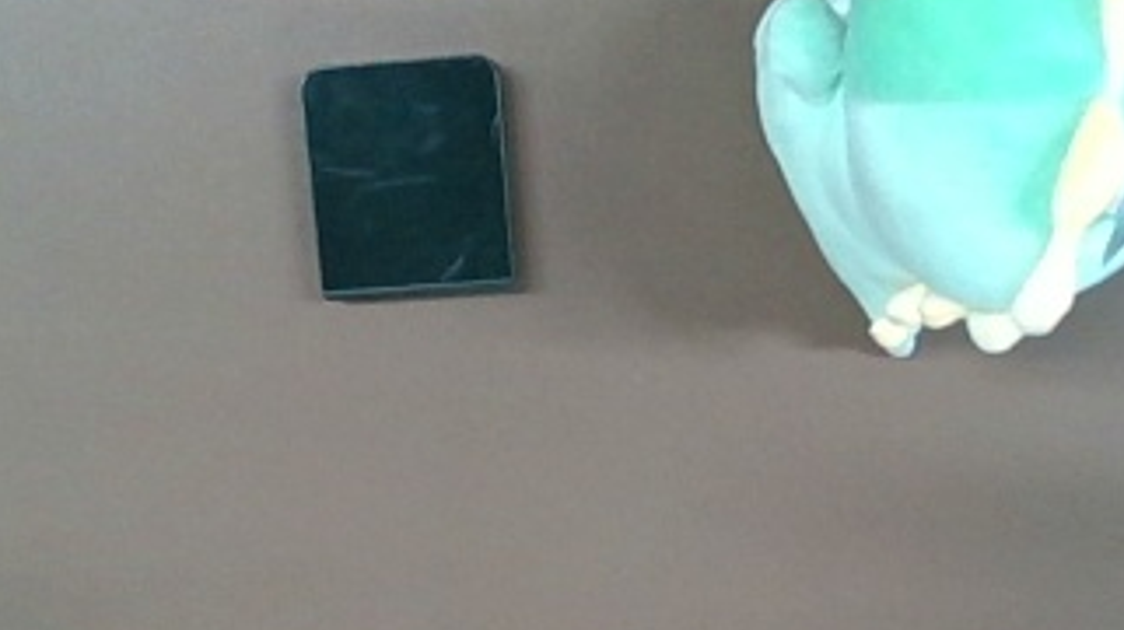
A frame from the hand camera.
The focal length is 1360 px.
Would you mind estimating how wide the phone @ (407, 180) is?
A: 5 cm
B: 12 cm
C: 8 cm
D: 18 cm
C
